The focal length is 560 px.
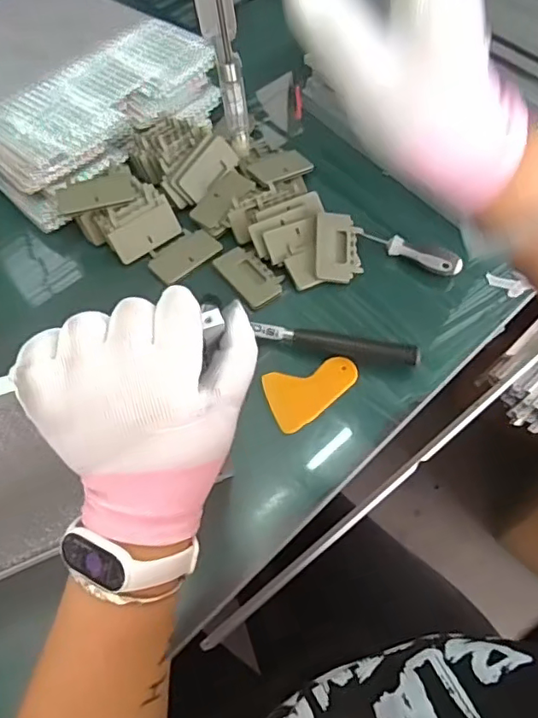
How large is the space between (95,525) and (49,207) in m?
0.504

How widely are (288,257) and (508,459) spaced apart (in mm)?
1050

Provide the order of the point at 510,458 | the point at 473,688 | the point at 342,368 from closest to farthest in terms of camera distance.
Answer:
the point at 473,688 → the point at 342,368 → the point at 510,458

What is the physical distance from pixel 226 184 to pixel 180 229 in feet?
0.275

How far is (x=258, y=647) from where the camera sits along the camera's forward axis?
2.260 feet

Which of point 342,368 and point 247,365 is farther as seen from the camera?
point 342,368

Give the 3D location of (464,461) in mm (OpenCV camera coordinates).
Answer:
(515, 270, 1474)

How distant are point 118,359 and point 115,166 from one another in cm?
50.4

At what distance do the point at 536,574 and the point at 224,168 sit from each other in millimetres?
1032

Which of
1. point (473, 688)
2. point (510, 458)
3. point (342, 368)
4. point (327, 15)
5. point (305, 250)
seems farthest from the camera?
point (510, 458)

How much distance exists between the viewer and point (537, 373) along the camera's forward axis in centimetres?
75.2

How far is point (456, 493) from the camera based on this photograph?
58.40 inches

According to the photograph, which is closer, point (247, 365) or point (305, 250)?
point (247, 365)

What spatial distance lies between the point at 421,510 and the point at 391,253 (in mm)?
729

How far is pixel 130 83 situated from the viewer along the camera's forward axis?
0.706 meters

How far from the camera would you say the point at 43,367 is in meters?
0.261

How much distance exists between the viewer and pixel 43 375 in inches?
10.24

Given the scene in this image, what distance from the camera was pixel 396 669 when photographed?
12.01 inches

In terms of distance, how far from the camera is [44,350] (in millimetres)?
264

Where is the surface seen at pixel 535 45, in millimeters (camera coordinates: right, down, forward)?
(230, -270, 491)

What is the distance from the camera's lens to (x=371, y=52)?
251 millimetres

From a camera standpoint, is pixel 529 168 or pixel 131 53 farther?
pixel 131 53

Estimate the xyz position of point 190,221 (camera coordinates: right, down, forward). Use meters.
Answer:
(-0.099, -0.172, 0.706)
